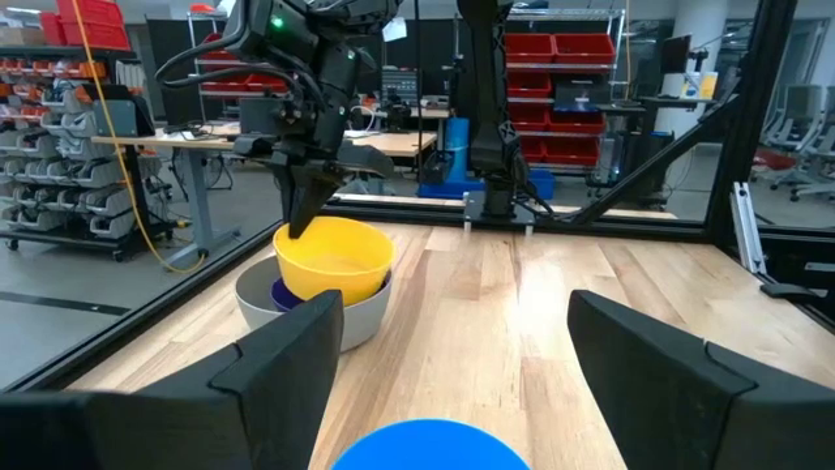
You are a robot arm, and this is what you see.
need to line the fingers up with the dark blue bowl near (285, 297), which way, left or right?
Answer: The dark blue bowl near (285, 297) is positioned to the gripper's left.
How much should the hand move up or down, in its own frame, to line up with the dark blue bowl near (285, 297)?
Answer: The TCP, moving up or down in the end effector's frame to center on the dark blue bowl near (285, 297), needs to go 14.0 centimeters down.
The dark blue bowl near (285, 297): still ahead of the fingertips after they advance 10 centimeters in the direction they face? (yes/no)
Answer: Yes
